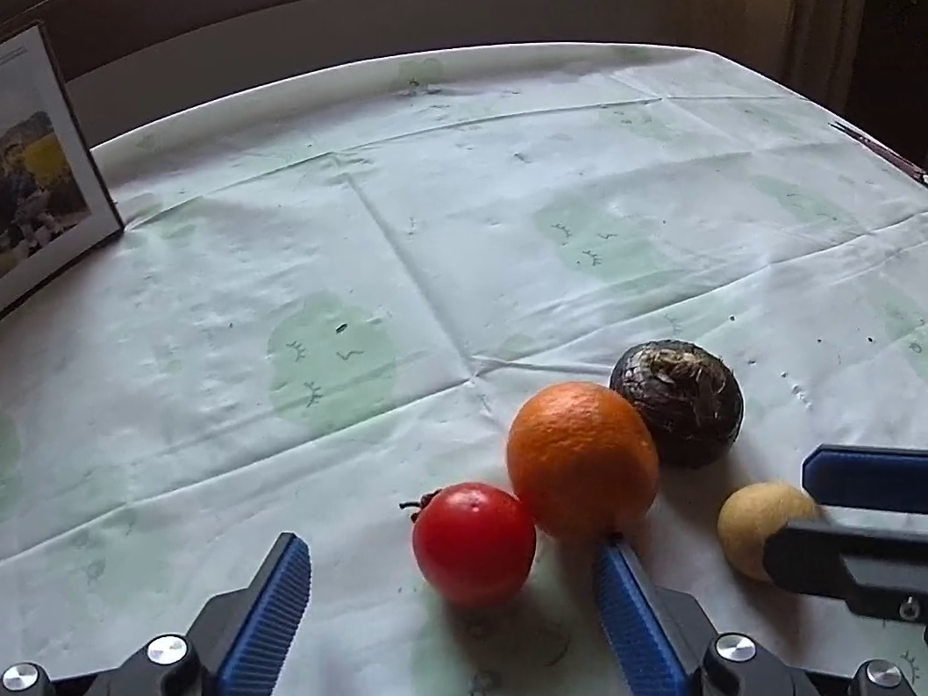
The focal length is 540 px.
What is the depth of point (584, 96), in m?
0.334
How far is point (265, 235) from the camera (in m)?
0.232
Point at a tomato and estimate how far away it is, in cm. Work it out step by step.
Position in the image: (474, 538)
Edges: (474, 483), (474, 607)
Span in pixels = 607 − 483 = 124 px
True span ≈ 2.8 cm
Depth = focal length × true span / span in pixels = 540 × 2.8 / 124 = 12.2 cm
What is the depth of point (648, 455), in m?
0.119
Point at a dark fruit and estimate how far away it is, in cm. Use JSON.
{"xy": [688, 399], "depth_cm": 13.6}
